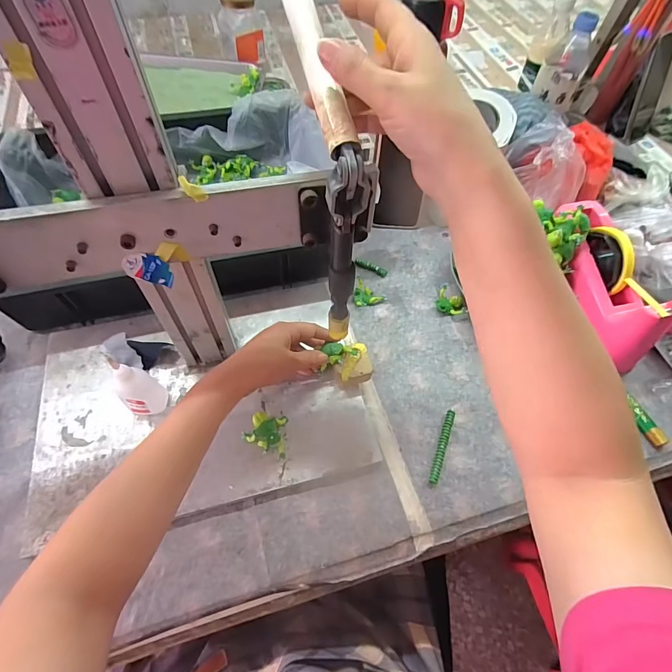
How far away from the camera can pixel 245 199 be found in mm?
285

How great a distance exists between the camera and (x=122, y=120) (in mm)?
229

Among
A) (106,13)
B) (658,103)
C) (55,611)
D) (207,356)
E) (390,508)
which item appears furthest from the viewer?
(658,103)

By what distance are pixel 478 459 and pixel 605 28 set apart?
0.76 m

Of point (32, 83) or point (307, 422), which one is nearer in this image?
point (32, 83)

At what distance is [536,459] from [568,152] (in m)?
0.41

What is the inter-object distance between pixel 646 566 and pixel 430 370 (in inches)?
11.68

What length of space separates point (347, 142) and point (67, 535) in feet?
1.03

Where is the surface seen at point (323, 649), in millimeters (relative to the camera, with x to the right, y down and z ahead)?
(-12, 320, 399)

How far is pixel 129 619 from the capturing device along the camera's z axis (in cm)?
34.3

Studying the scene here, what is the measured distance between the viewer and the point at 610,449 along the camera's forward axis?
0.23 metres

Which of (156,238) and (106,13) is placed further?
(156,238)

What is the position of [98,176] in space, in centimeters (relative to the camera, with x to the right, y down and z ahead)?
(-15.4, -10.3, 25.3)

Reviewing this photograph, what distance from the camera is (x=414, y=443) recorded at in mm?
432

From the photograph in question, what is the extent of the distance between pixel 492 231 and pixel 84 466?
0.43m

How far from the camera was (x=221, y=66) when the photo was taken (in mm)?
822

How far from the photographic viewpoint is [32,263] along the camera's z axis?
10.83 inches

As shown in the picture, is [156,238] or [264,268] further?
[264,268]

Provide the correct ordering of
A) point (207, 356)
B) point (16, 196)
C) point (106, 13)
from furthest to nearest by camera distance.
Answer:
1. point (16, 196)
2. point (207, 356)
3. point (106, 13)

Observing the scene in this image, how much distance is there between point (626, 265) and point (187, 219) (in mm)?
466

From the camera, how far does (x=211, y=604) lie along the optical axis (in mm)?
351

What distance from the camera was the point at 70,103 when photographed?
0.21 metres

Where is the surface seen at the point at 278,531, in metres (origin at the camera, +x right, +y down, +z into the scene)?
(-0.057, 0.191, 0.382)
